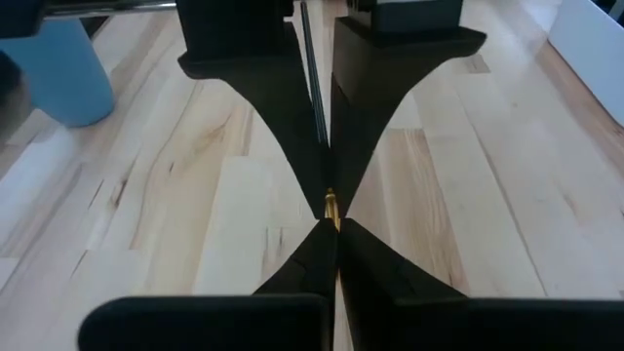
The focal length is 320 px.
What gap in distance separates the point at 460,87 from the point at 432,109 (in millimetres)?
48

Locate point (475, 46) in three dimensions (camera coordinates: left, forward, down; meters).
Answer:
(-0.038, 0.074, -0.031)

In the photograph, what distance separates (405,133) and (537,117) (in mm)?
123

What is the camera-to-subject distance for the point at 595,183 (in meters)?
0.236

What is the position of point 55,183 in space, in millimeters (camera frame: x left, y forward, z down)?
(220, 265, 4)

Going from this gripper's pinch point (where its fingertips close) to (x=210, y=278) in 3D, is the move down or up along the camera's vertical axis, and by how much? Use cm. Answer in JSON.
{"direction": "down", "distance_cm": 4.7}

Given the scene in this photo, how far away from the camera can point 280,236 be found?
0.224m

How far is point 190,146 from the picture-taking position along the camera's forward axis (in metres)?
0.284

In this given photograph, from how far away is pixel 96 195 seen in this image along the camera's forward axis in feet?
0.837

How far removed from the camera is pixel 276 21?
72mm

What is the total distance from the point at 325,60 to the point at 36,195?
298mm

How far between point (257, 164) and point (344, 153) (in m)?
0.170

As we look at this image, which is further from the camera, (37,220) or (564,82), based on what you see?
(564,82)

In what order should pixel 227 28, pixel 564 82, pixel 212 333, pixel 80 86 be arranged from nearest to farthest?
pixel 212 333 → pixel 227 28 → pixel 80 86 → pixel 564 82

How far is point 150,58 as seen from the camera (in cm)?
38.0

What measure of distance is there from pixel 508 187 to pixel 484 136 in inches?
2.19

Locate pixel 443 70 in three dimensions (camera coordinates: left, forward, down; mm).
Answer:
(-137, 333, -114)

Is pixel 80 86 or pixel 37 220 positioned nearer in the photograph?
pixel 37 220

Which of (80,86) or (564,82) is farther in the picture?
(564,82)

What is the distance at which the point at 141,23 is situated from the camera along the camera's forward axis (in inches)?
17.23

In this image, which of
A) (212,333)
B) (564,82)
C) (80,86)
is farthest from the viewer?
(564,82)

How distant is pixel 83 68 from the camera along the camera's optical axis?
0.278 metres

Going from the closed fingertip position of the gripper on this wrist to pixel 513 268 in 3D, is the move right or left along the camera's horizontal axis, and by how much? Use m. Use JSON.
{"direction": "right", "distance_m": 0.117}

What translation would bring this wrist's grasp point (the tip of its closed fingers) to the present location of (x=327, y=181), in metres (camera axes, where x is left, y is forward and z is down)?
(0.005, 0.008, -0.018)

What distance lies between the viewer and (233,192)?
0.250 metres

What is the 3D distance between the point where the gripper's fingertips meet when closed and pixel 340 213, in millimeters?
15

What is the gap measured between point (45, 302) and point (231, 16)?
23.6 cm
